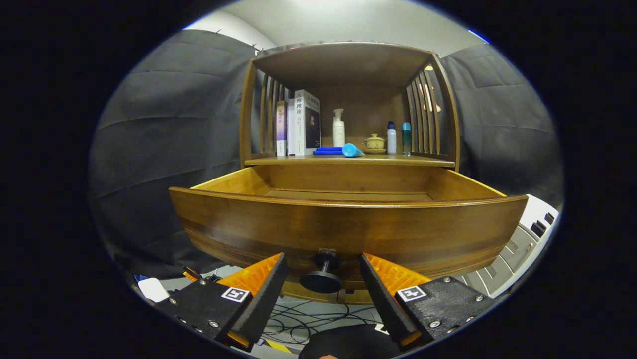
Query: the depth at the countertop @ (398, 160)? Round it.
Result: The depth is 32 cm.
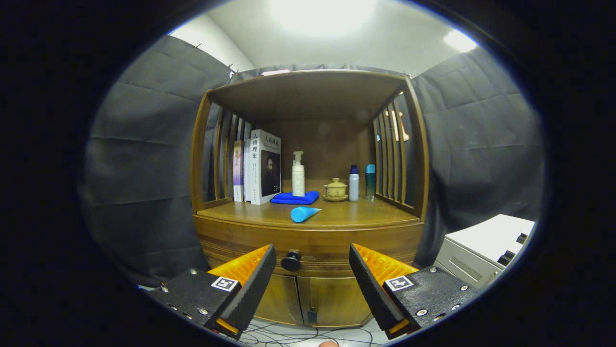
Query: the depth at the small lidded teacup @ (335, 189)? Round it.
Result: The depth is 50 cm.
